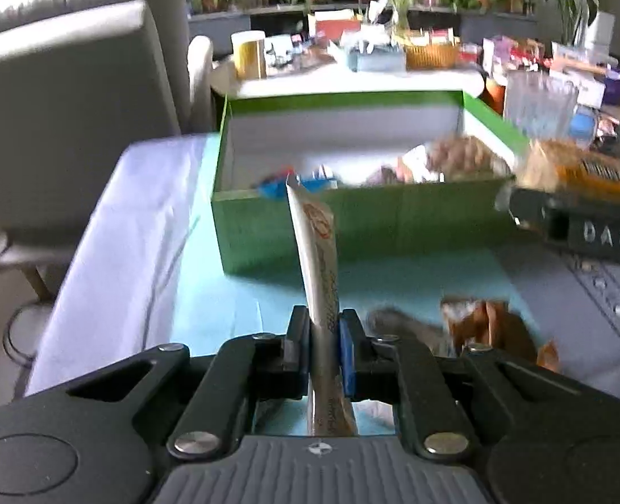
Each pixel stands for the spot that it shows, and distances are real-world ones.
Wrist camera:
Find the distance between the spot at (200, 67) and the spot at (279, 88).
about 193 mm
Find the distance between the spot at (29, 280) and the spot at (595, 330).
about 1152 mm
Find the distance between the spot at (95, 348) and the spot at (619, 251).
about 296 mm
